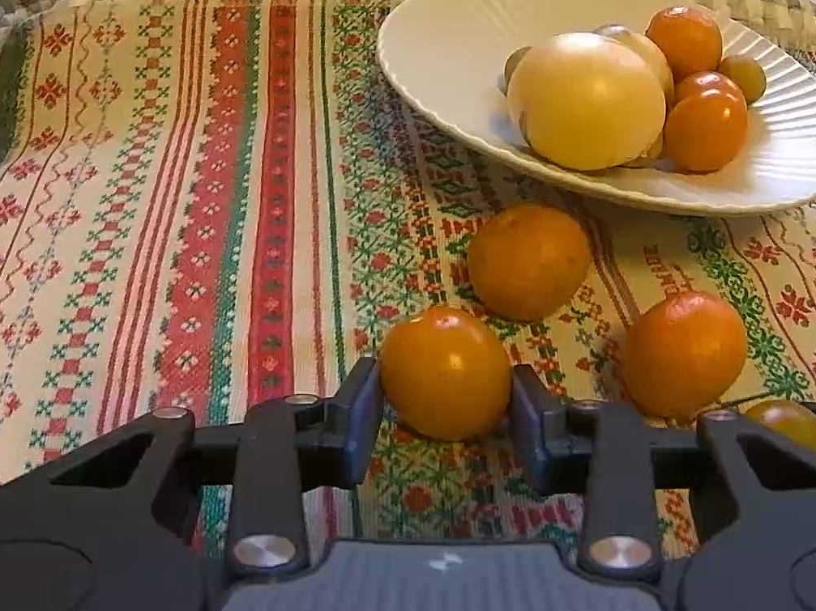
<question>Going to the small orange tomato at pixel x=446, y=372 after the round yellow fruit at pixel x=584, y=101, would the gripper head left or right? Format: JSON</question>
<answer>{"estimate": "left"}</answer>
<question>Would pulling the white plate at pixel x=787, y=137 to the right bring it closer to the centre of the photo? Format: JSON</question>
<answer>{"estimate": "no"}</answer>
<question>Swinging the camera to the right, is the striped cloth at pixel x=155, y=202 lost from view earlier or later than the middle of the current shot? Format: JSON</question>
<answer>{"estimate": "earlier"}</answer>
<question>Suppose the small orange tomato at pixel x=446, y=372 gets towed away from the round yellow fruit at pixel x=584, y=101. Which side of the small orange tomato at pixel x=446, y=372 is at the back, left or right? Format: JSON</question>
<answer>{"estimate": "right"}</answer>
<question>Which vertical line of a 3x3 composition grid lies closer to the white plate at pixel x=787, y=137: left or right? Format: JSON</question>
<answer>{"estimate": "right"}</answer>
